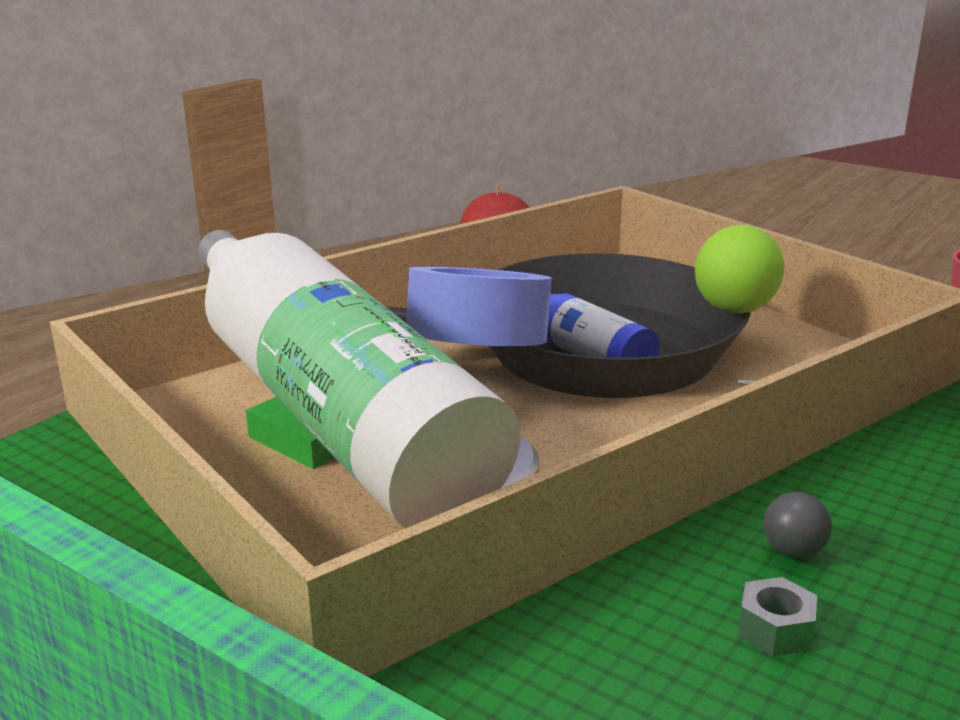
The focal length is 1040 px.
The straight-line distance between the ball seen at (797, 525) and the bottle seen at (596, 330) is 27.3 centimetres.
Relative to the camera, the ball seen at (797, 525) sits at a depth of 61.3 centimetres.
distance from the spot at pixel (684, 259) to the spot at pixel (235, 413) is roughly 49.3 centimetres
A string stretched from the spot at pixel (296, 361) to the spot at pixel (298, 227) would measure 343.6 centimetres.
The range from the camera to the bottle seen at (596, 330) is 83.9 centimetres.
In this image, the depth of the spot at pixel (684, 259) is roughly 105.7 centimetres.
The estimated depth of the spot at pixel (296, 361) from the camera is 61.1 centimetres.
